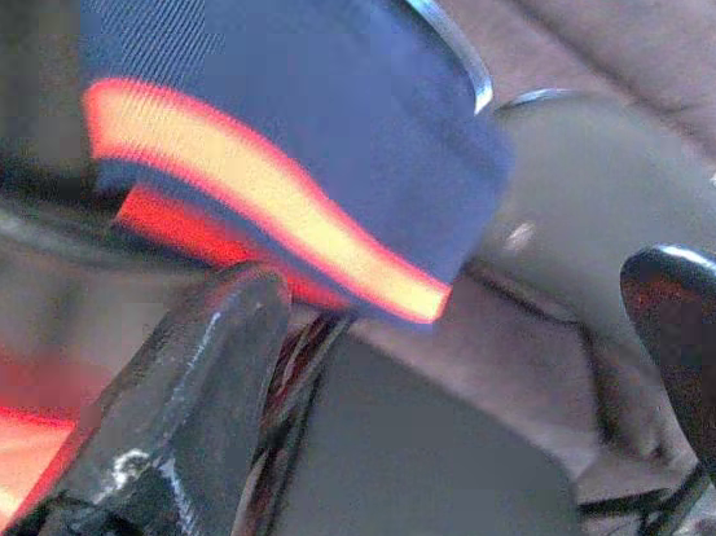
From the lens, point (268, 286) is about 3.7 inches away.
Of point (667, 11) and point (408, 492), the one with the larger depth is point (667, 11).
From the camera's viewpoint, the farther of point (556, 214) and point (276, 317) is point (556, 214).
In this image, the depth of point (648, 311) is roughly 3.6 inches.
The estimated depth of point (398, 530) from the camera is 18.5 inches.
